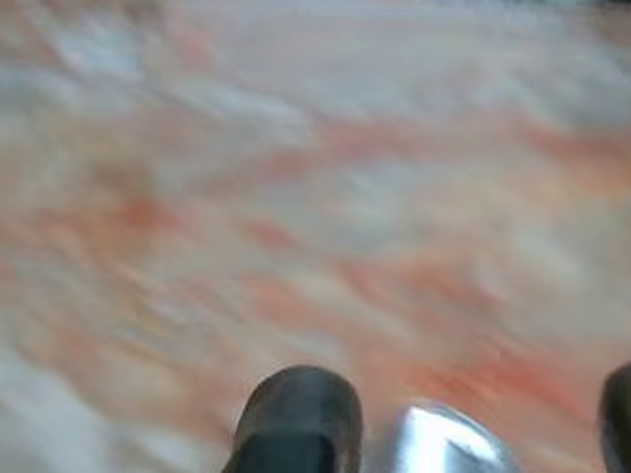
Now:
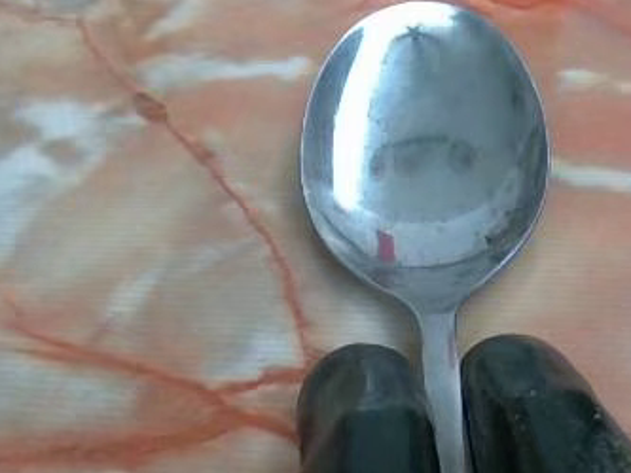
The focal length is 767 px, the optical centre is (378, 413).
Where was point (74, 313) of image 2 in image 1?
out of view
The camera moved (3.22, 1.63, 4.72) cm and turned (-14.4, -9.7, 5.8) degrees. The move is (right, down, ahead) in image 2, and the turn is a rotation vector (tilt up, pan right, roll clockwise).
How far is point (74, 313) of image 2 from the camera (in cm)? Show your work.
Same point in image 1: out of view, so can't triangulate
Depth by eye ≈ 12.7 cm
